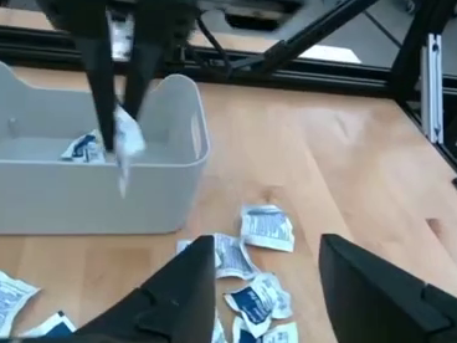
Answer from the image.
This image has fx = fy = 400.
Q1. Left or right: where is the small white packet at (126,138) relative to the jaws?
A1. left

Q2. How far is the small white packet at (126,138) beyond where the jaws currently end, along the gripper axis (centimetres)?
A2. 9.8

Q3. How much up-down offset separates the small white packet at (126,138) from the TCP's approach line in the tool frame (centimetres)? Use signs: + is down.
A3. -0.6

